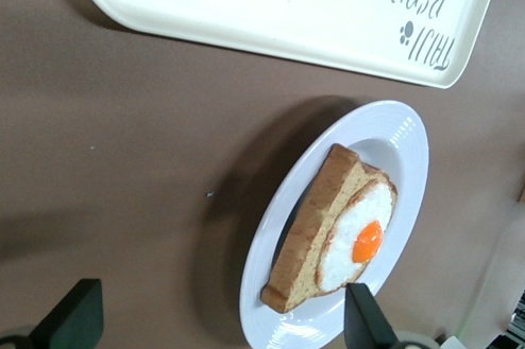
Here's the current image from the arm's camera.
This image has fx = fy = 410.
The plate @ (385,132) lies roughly 0.196 m from the fingertips.
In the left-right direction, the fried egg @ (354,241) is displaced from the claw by 0.086 m to the right.
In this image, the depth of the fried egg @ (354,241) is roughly 0.299 m.
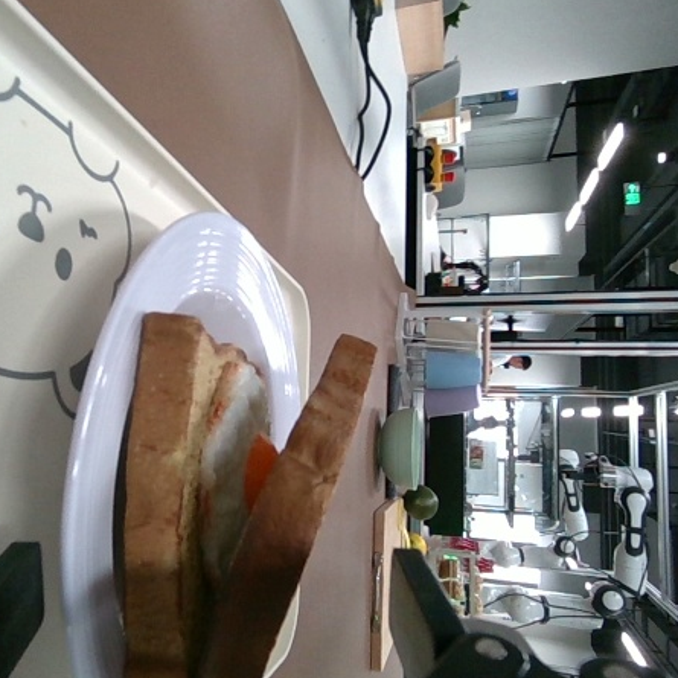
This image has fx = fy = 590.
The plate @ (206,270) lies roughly 0.118 m from the fingertips.
